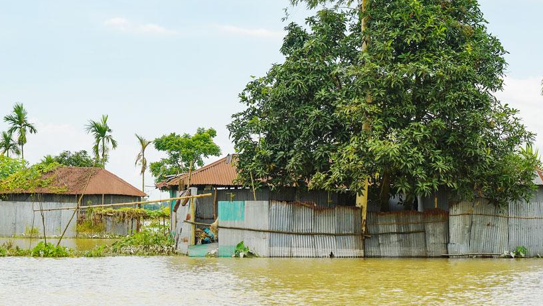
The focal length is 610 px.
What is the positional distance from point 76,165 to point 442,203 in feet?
114

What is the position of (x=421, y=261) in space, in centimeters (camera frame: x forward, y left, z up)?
(1694, -413, -297)

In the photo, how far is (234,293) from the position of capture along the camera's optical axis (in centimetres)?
1044

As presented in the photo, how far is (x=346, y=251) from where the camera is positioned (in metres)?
17.9

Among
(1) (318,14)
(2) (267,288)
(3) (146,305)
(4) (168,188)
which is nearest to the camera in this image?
(3) (146,305)

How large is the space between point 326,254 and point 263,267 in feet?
10.8

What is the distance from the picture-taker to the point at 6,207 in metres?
30.1

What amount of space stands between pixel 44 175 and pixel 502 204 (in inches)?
986

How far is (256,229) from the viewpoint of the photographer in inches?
690

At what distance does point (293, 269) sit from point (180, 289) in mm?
4087

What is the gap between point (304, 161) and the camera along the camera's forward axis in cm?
1807

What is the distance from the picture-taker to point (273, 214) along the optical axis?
17.5m

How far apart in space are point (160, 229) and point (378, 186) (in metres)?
10.3

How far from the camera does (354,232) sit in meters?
18.0

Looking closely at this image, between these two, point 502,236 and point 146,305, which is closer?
point 146,305

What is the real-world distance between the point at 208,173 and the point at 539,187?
1241 cm

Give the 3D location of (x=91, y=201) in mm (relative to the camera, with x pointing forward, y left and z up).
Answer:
(32881, 9775, -2610)

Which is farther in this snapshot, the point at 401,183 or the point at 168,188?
the point at 168,188

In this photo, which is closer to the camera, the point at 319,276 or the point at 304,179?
the point at 319,276

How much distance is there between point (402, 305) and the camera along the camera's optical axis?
9.23m

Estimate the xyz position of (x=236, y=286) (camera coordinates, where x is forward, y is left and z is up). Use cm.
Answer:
(1132, 65, -247)

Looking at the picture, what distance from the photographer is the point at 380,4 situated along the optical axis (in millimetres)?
18822

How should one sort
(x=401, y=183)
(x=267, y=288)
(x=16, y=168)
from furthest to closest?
(x=16, y=168) > (x=401, y=183) > (x=267, y=288)
